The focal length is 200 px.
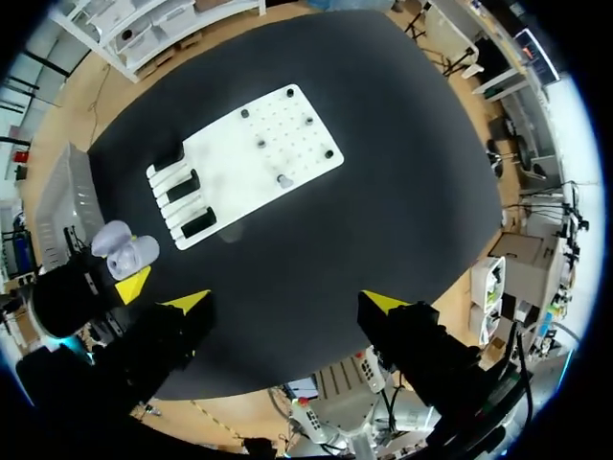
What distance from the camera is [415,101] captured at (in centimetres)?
29.2

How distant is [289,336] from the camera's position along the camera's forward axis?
0.32 meters

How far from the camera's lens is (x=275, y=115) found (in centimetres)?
28.1

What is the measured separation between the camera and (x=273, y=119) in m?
0.28

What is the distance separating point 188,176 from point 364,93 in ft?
1.08

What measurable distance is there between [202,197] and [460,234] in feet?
1.59

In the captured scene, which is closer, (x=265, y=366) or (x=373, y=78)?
(x=373, y=78)

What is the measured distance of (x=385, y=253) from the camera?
30.9 centimetres

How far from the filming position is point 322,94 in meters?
0.29

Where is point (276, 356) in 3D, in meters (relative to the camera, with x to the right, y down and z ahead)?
(-0.033, 0.246, 0.318)

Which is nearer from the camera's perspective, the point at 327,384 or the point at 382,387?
the point at 382,387

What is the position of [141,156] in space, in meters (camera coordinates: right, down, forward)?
(-0.283, -0.124, 0.280)

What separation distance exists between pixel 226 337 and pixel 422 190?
17.31 inches

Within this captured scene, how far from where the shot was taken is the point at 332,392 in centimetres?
43.1

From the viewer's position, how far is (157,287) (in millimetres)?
299

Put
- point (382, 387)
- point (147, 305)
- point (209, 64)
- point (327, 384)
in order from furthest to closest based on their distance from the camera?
point (327, 384) → point (382, 387) → point (147, 305) → point (209, 64)

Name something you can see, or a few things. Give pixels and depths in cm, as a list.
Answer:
- case [125,253]: 10.5 cm

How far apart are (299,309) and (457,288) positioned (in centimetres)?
143.2
